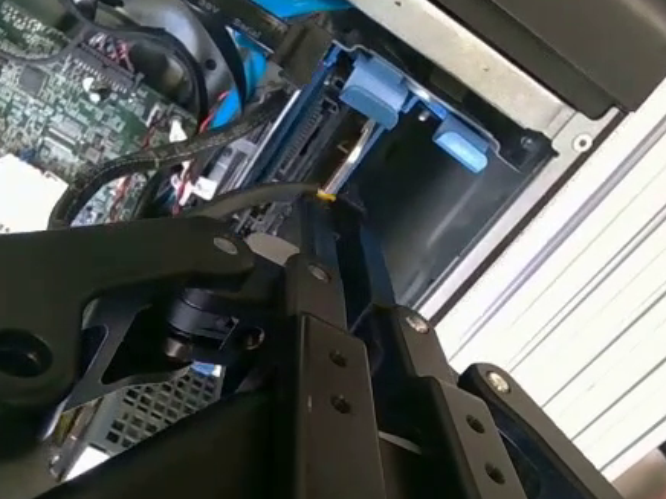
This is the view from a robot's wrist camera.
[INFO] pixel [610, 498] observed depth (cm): 9.6
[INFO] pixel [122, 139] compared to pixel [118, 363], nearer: pixel [118, 363]
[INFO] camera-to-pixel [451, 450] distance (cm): 8.6
